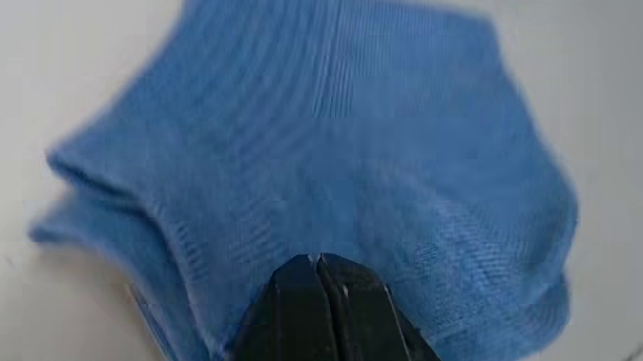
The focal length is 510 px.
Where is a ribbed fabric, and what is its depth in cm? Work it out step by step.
Location: (312, 114)
Opposite edges: (75, 134), (562, 272)
Span in the image = √((562 − 75)² + (272 − 134)²) = 506 px
Physical span ≈ 10.6 cm
Depth = focal length × physical span / span in the image = 510 × 10.6 / 506 = 10.7 cm
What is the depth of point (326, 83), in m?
0.122
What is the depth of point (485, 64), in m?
0.138
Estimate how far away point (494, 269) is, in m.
0.098
